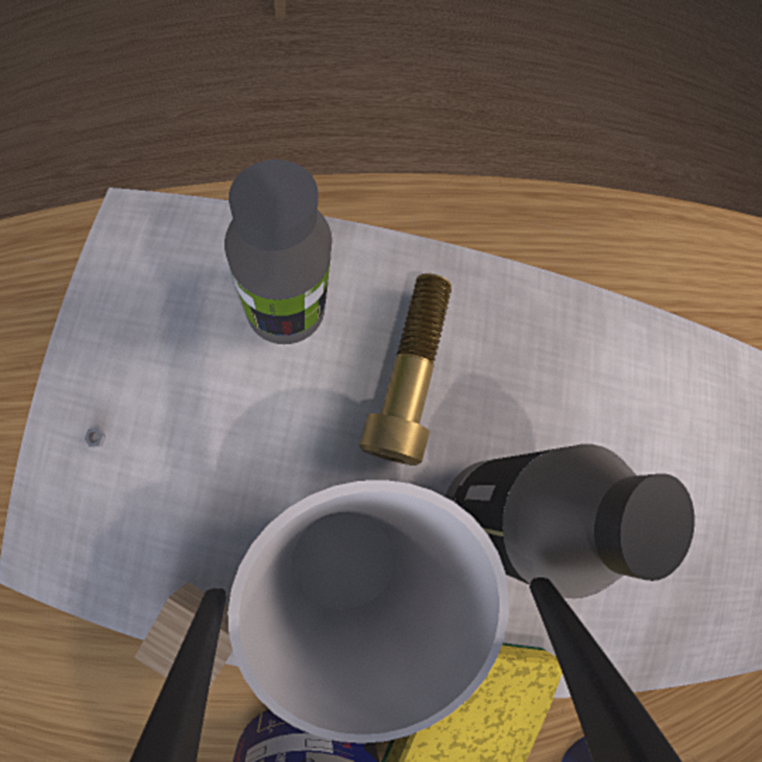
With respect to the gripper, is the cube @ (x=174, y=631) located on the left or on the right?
left

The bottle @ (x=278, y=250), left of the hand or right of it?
left

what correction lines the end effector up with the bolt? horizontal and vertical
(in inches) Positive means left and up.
-0.9, 1.1

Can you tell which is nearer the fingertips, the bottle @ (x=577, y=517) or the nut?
bottle

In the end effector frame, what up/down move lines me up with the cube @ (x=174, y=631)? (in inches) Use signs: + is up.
-2.4

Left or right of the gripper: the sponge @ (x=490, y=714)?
right

